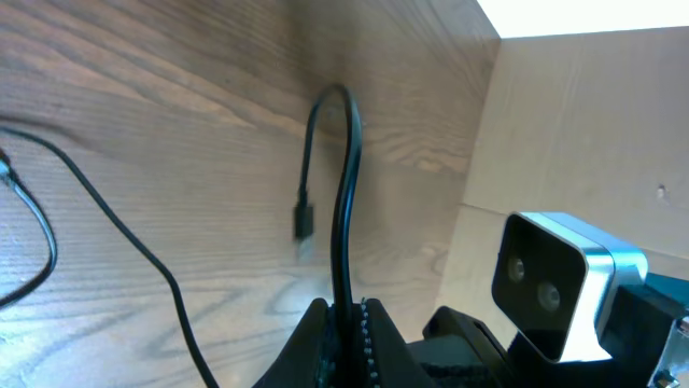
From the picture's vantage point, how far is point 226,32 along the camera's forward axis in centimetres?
31.4

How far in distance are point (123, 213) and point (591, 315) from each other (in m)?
0.312

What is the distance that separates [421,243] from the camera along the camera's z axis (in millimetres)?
749

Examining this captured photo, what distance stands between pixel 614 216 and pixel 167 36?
0.801 meters

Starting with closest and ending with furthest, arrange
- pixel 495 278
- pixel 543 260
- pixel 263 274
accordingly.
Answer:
pixel 543 260 < pixel 495 278 < pixel 263 274

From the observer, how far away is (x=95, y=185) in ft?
0.861

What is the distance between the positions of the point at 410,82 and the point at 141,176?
428mm

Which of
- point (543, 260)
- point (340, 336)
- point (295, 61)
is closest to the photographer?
point (340, 336)

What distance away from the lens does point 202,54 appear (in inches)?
11.89

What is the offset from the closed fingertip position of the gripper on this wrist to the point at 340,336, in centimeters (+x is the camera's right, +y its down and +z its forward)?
(-0.1, 0.0, -1.2)

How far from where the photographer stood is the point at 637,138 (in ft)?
2.182

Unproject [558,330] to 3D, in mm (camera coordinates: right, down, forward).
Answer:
(70, 45, 115)

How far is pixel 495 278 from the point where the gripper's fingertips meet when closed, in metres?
0.084

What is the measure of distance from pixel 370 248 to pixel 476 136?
1.476 ft

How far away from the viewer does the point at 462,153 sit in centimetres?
81.5

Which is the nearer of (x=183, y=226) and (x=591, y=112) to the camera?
(x=183, y=226)

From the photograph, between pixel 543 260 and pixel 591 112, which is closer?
pixel 543 260

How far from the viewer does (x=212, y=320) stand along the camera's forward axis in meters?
0.375

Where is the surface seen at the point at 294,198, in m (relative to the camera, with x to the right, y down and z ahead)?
(-0.064, 0.006, 0.428)

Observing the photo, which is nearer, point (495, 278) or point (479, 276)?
point (495, 278)

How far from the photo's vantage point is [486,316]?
0.825 m

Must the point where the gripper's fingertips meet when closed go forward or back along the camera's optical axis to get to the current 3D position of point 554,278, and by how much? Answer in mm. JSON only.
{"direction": "forward", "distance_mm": 22}

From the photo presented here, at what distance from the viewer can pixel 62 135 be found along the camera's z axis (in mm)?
240

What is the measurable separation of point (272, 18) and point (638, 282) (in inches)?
13.99

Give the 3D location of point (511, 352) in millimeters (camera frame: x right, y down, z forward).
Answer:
(74, 71, 155)

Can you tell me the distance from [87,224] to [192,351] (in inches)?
6.95

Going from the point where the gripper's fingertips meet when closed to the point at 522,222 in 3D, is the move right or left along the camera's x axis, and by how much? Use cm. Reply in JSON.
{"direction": "right", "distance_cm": 6.8}
